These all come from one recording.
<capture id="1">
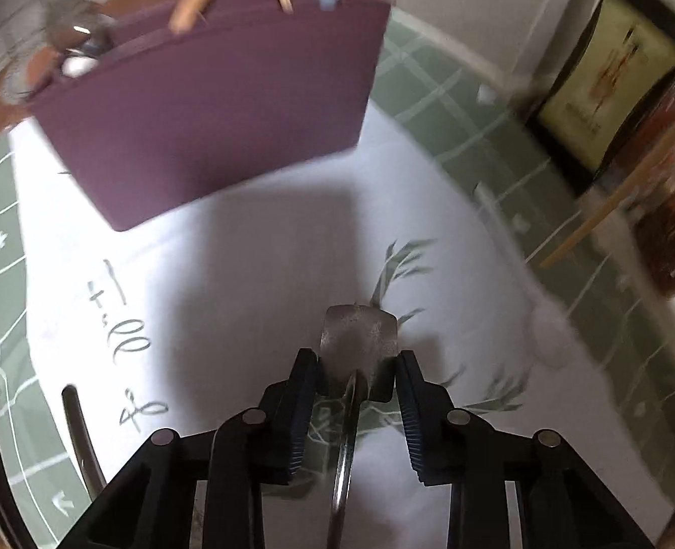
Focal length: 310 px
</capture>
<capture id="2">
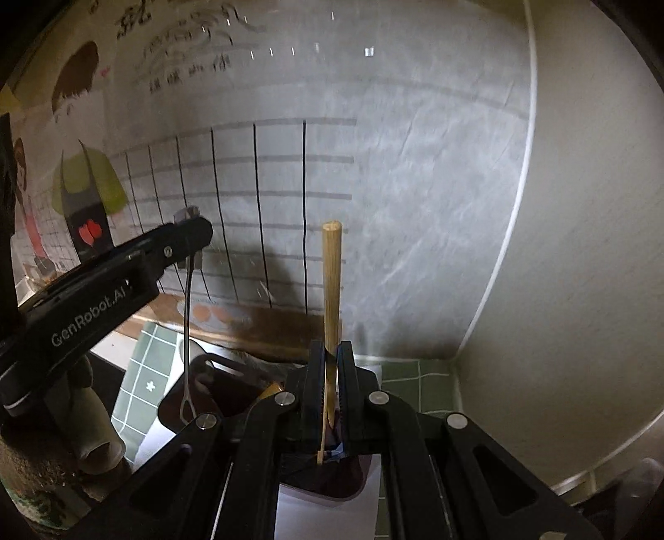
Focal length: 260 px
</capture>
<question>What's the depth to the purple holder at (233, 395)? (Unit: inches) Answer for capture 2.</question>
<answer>9 in</answer>
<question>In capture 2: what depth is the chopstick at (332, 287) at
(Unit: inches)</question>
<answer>4 in</answer>
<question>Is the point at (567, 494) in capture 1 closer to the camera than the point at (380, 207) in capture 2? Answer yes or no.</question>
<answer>yes</answer>
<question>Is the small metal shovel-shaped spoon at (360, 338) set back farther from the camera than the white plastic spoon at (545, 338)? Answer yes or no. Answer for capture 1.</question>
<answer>no</answer>
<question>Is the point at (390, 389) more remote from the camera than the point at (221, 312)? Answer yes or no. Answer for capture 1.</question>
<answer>no</answer>
